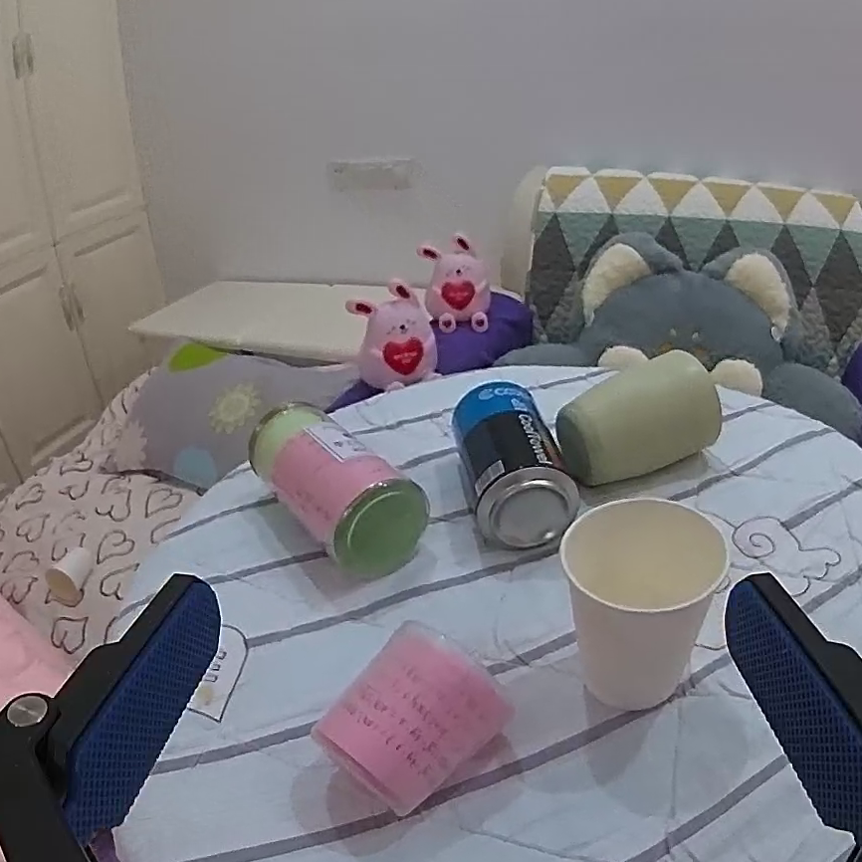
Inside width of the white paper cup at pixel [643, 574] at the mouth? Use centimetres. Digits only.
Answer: 6.5
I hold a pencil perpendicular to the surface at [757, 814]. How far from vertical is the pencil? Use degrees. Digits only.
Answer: 0
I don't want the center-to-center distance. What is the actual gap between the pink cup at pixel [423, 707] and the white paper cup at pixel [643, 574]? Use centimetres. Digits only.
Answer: 3.7
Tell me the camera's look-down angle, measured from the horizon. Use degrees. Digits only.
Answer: 31
